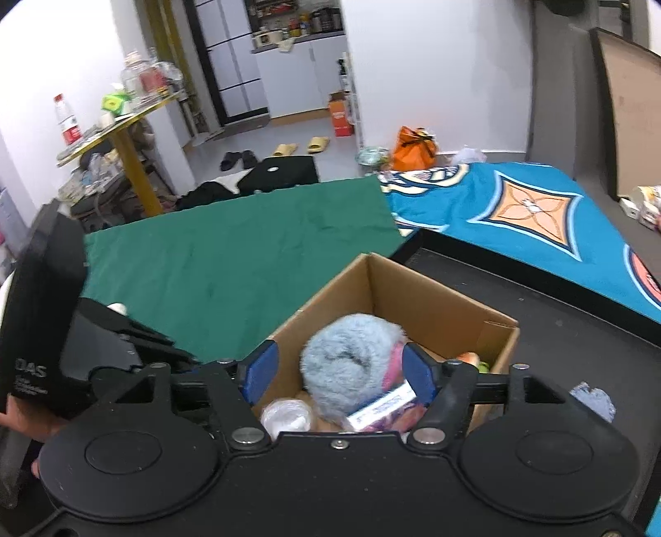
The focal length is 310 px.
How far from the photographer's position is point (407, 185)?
55.5 cm

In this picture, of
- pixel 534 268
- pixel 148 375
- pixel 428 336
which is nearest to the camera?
pixel 148 375

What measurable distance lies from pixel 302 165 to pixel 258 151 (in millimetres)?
1084

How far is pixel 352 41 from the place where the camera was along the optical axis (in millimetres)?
1107

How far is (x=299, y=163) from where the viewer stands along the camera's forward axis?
1.264 m

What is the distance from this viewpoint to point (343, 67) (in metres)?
1.467

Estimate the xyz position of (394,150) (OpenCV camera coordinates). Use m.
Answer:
(0.260, -0.576, 1.368)

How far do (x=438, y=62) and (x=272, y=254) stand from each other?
4.217 ft

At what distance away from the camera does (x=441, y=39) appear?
1.051m

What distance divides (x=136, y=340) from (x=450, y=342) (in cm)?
25.7

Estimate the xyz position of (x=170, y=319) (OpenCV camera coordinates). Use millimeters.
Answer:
(-263, 73, 422)

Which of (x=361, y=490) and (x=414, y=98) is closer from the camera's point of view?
(x=361, y=490)

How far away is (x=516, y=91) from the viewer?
118.5cm

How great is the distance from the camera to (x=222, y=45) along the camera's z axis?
2.332 meters

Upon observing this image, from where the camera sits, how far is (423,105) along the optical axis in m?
1.297

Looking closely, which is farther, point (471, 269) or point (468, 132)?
point (468, 132)

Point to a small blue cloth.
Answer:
(593, 400)

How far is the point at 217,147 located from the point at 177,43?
1.412 m
